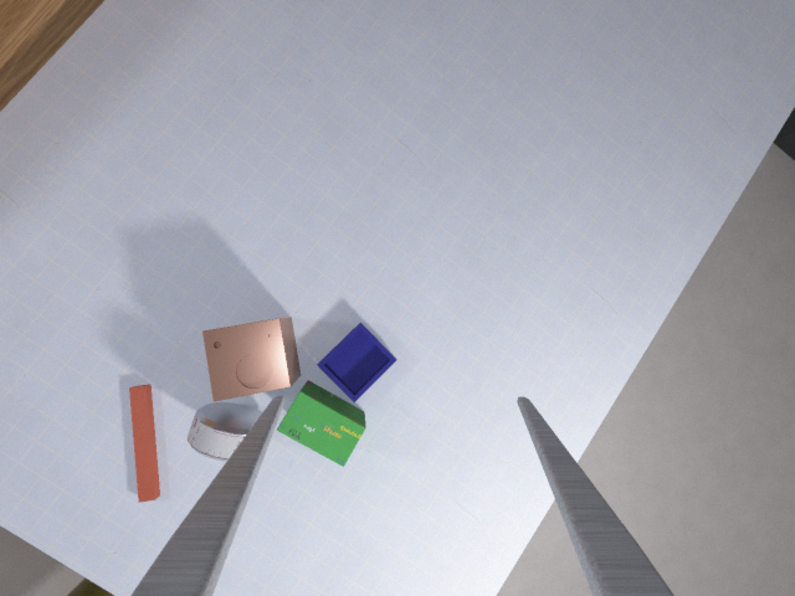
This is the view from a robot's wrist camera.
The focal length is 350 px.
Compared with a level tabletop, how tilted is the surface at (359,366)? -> Approx. 0°
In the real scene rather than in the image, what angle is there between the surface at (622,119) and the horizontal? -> Approx. 0°
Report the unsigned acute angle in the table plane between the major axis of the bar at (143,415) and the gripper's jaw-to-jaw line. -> Approx. 84°
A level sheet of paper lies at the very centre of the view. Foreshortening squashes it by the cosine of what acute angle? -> Approx. 7°
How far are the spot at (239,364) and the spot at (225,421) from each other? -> Approx. 6 cm
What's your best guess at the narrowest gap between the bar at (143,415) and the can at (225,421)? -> Approx. 7 cm
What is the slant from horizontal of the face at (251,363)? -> Approx. 1°
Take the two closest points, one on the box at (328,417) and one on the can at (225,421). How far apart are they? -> Approx. 1 cm
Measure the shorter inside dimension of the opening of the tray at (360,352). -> Approx. 5 cm
